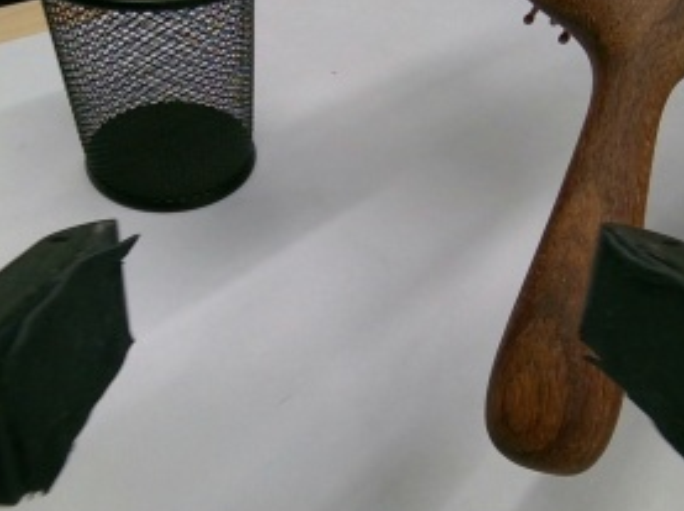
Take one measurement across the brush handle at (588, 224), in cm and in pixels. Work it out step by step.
True size ≈ 9.9 cm
Edge pixels: (539, 470), (620, 66)
Apparent size = √((620 − 539)² + (470 − 66)²) = 412 px
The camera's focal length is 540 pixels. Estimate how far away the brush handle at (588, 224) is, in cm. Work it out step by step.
Depth = focal length × true size / apparent size = 540 × 9.9 / 412 = 13.0 cm
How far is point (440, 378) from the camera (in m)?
0.20
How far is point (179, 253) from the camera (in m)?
0.23
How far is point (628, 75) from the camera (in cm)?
12.9
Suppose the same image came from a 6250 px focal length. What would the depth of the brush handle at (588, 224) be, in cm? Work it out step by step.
Depth = focal length × true size / apparent size = 6250 × 9.9 / 412 = 150.2 cm
